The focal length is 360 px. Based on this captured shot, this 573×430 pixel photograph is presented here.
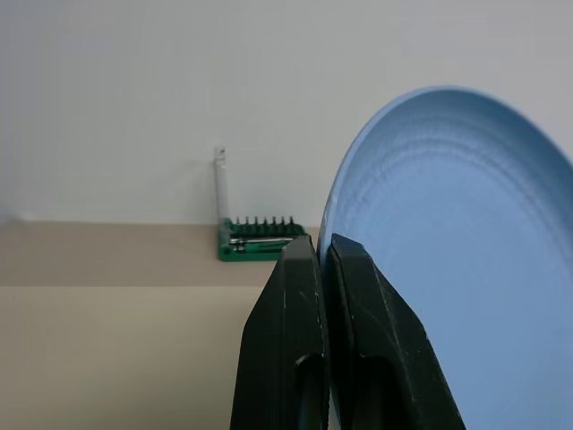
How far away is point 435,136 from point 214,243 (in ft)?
1.649

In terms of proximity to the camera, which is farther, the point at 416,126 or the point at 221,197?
the point at 221,197

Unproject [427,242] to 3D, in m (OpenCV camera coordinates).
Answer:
(0.057, 0.011, 0.143)

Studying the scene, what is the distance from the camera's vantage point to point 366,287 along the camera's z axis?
72mm

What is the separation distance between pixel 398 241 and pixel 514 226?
7.9 cm

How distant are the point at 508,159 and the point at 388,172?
80 mm

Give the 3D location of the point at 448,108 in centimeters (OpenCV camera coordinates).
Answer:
(7.1, -4.7, 15.5)

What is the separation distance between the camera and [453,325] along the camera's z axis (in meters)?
0.139

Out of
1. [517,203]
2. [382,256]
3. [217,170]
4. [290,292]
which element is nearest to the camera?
[290,292]

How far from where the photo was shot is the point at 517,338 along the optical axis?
157mm

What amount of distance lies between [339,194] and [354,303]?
58mm

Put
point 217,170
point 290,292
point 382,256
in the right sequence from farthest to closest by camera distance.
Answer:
point 217,170 > point 382,256 > point 290,292

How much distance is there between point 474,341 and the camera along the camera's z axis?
0.470 ft

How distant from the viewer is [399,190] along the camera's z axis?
14.1 centimetres

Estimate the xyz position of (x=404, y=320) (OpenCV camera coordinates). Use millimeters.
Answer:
(22, 20, 67)

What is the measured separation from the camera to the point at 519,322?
16.0 cm

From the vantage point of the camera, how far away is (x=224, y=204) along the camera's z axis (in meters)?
0.637

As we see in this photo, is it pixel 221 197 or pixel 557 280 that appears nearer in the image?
pixel 557 280

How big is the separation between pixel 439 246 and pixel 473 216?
0.029 meters

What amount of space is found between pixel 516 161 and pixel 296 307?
0.539ft

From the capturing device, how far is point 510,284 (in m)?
0.163

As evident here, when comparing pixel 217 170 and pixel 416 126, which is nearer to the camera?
pixel 416 126

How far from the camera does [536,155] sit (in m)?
0.177
